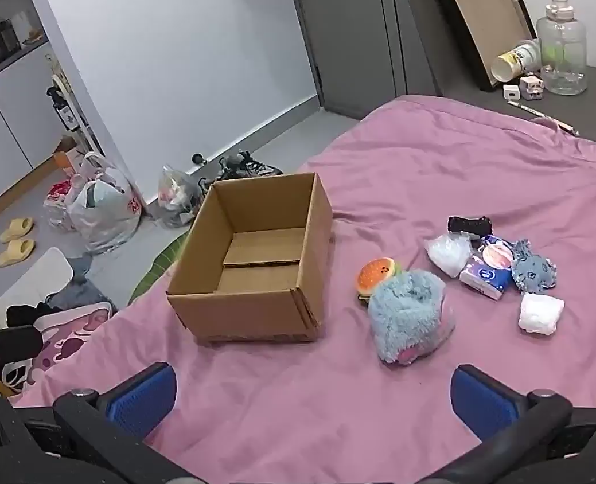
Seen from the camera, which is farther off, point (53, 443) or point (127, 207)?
Point (127, 207)
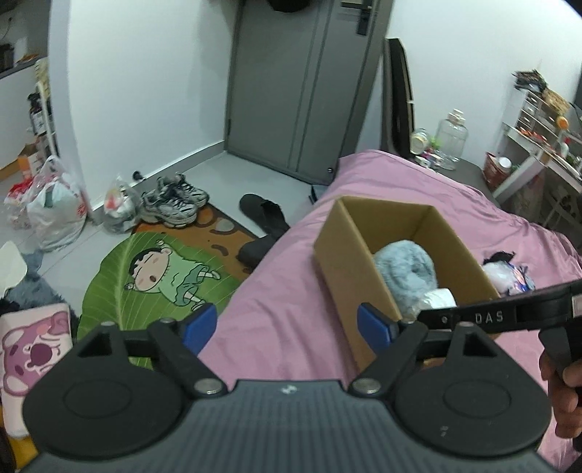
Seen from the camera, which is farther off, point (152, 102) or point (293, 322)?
Point (152, 102)
